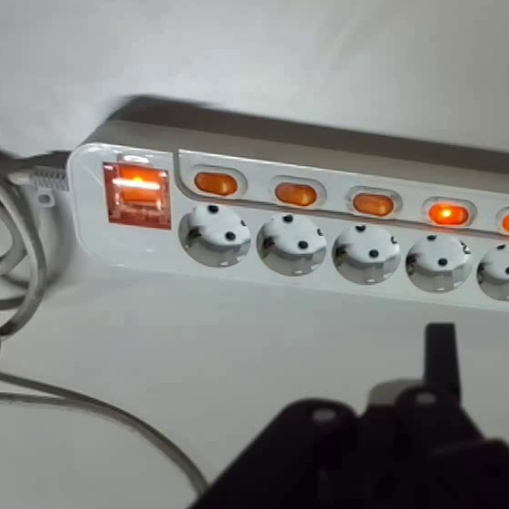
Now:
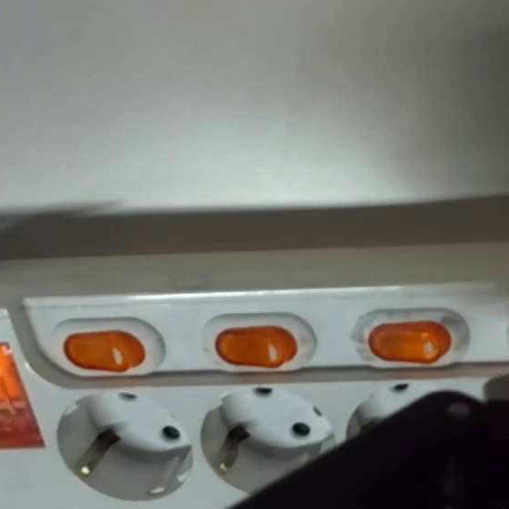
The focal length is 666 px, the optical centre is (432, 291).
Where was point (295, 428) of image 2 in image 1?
[299, 244]
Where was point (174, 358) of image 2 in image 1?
[251, 193]
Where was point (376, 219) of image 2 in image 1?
[361, 138]
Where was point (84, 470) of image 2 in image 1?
[186, 246]
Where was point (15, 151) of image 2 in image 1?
[170, 65]
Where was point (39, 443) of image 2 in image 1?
[168, 227]
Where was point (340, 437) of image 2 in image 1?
[329, 250]
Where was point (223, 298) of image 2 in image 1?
[283, 166]
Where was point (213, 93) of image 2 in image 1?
[289, 57]
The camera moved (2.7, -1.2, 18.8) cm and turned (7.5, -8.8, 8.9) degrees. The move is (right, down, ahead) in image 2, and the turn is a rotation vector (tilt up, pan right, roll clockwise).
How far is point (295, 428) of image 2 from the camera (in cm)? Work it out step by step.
Match in image 1: (299, 244)
Lens distortion: small
Without the rotation = (299, 244) rotated by (-7.5, 8.8, -8.9) degrees = (404, 344)
Shift in x = 404 − 295 = 109 px
Pixels from centre = 404 − 432 = -28 px
Depth = (focal length × move right − pixels from centre × move ahead) ÷ shift = (666 × 2.7 − (-28) × 18.8) ÷ 109 = (1798.2 − (-526.4)) ÷ 109 = 2324.6 ÷ 109 = 21.3 cm
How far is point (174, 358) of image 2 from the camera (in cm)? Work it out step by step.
Match in image 1: (251, 193)
Lens distortion: small
Without the rotation = (251, 193) rotated by (-7.5, 8.8, -8.9) degrees = (352, 303)
Shift in x = 352 − 174 = 178 px
Pixels from centre = 352 − 432 = -80 px
Depth = (focal length × move right − pixels from centre × move ahead) ÷ shift = (666 × 2.7 − (-80) × 18.8) ÷ 178 = (1798.2 − (-1504)) ÷ 178 = 3302.2 ÷ 178 = 18.6 cm
